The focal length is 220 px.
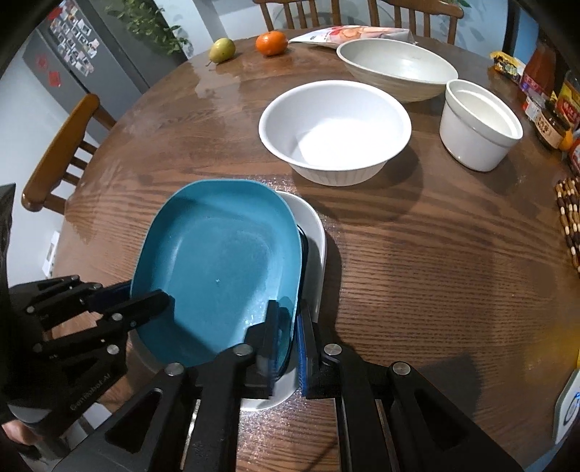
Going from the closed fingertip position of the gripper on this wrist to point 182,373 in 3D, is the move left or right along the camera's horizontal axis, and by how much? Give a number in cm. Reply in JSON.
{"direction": "left", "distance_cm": 3.7}

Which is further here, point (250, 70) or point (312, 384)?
point (250, 70)

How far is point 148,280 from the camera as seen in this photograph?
14.7 cm

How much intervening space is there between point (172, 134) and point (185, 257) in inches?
8.74

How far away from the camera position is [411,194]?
157mm

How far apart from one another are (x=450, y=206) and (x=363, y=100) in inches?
4.60

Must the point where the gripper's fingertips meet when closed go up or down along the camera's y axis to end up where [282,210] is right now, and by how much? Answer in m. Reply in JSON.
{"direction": "up", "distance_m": 0.060}

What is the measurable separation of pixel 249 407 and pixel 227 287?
79mm

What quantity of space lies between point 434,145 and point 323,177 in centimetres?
13.5

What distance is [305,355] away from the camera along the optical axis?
0.08 m

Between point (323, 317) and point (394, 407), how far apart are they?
9.0 centimetres

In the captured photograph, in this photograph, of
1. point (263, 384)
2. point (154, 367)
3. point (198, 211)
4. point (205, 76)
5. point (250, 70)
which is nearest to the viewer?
point (263, 384)

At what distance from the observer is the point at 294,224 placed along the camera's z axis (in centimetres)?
12.5

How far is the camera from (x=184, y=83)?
0.35 m

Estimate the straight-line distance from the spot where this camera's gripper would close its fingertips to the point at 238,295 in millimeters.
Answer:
35

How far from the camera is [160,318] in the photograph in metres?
0.14

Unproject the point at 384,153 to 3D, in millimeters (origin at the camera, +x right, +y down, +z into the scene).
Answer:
(78, -78, 158)

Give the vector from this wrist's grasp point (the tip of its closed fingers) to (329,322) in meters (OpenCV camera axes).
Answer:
(0.026, 0.012, 0.011)

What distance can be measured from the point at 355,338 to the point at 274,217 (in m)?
0.10

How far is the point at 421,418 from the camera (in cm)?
4.2

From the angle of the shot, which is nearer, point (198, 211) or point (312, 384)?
point (312, 384)

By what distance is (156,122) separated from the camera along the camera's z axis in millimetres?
301

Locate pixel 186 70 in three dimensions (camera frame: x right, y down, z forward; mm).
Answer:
(-259, -453, 393)

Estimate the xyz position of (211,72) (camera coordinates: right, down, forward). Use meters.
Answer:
(-0.158, -0.360, 0.334)

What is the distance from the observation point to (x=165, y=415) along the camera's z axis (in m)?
0.04

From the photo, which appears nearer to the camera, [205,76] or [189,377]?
[189,377]

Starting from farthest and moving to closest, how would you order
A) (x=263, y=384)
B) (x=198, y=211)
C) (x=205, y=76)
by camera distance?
1. (x=205, y=76)
2. (x=198, y=211)
3. (x=263, y=384)
